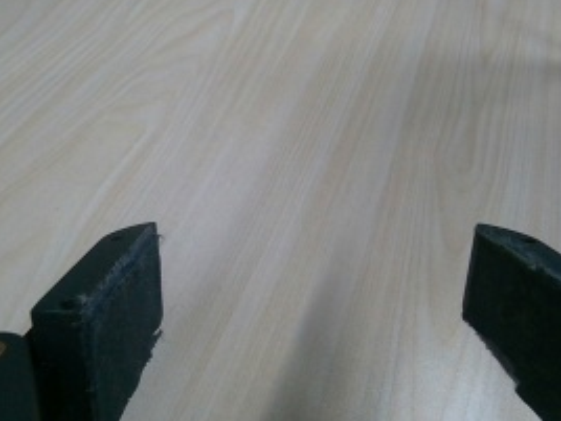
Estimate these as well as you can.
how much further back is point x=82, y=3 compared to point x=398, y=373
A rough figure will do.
Approx. 0.14 m.
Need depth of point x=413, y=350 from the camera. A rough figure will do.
Approx. 0.17 m.
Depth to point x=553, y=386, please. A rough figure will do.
Approx. 0.08 m.
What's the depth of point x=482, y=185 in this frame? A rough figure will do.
Approx. 0.23 m.
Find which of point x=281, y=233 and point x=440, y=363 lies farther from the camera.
Point x=281, y=233.
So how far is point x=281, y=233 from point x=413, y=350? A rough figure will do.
Approx. 0.07 m.
